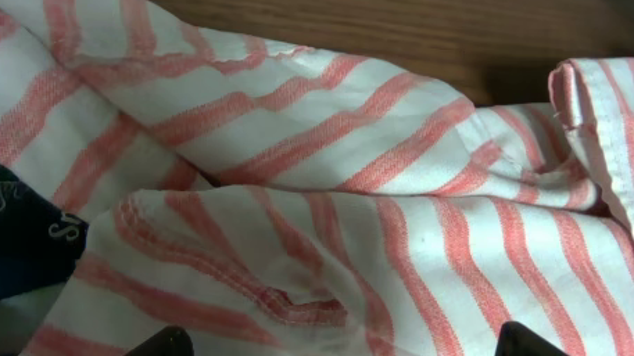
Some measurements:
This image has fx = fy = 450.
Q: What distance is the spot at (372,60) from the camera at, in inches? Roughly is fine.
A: 8 in
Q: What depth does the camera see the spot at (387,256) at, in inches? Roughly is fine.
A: 6 in
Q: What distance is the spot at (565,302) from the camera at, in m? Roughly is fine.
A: 0.17 m
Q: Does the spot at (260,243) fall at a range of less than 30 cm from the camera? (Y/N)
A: Y
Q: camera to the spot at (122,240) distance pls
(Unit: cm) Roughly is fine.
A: 14 cm
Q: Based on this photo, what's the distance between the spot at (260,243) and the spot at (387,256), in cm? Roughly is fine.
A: 4 cm
